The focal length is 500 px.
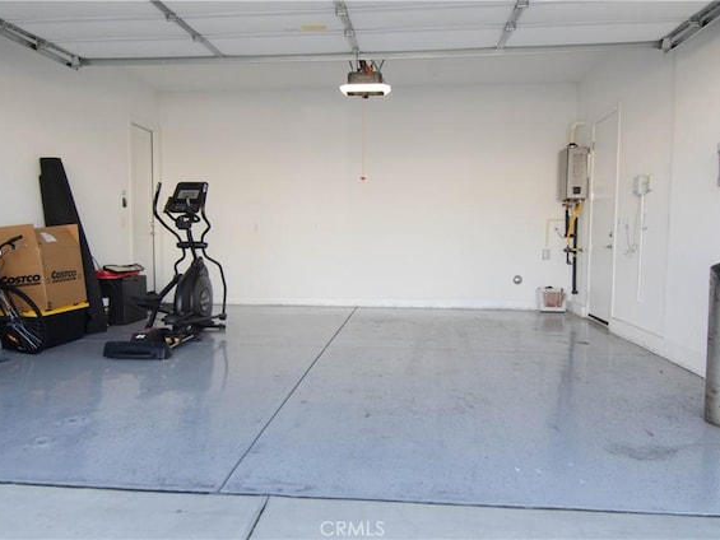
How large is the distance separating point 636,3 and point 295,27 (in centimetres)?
260

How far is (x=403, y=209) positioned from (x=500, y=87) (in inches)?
84.0

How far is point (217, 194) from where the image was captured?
294 inches

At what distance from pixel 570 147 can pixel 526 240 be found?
53.0 inches

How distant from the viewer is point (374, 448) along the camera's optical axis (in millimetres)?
2652

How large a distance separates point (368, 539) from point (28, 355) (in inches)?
156

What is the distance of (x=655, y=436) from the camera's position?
281 cm

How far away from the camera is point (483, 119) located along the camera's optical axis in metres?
7.01

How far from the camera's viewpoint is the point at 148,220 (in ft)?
24.0

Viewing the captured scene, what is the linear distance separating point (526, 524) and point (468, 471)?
1.46 feet

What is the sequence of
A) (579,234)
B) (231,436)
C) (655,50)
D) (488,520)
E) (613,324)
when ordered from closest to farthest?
(488,520) → (231,436) → (655,50) → (613,324) → (579,234)

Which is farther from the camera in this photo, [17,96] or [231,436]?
[17,96]

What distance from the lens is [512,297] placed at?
7093 millimetres

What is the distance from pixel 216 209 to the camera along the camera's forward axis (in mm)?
7485

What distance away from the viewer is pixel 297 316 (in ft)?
21.5

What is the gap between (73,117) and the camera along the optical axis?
224 inches

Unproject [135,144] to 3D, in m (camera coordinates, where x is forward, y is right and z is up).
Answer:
(6.98, -3.10, 1.73)

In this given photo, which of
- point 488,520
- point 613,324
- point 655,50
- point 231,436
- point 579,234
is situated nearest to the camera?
point 488,520

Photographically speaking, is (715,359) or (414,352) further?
(414,352)

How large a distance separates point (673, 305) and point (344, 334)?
3.10 meters

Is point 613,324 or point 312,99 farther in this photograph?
point 312,99

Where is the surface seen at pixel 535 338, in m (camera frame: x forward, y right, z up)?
(5.29, 1.85, -0.72)

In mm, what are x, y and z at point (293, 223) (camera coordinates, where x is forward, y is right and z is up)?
(7383, -970, 680)
